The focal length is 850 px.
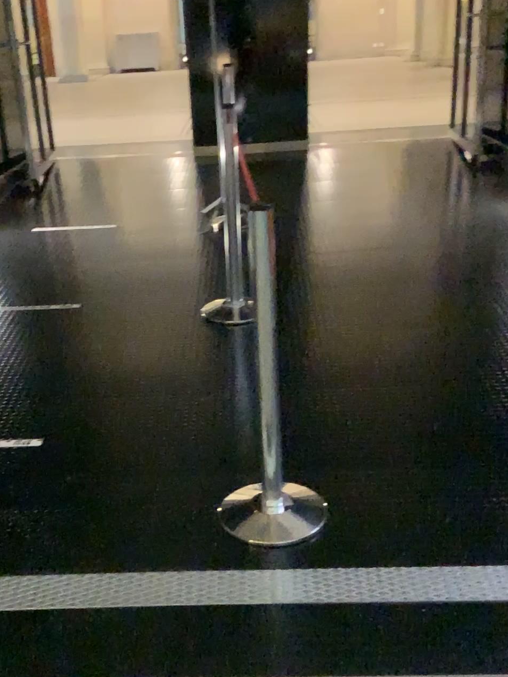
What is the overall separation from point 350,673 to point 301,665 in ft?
0.40

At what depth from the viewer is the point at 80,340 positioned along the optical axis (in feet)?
13.6

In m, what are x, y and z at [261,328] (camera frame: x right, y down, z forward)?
(0.02, -0.03, 2.47)

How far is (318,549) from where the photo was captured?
2.55 m

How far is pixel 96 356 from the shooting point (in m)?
3.95

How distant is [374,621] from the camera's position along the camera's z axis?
2257 millimetres

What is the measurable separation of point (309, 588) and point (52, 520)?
2.95 ft

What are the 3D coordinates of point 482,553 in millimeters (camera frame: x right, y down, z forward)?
(673, 632, 2511)

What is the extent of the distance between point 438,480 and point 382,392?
2.15ft

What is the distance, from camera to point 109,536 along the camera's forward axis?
2643 mm

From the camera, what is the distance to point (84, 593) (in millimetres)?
2387

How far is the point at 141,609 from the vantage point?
91.9 inches

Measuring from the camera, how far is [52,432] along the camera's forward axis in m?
3.29

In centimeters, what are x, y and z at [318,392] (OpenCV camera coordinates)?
(26, 22, 350)

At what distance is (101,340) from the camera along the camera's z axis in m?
4.11
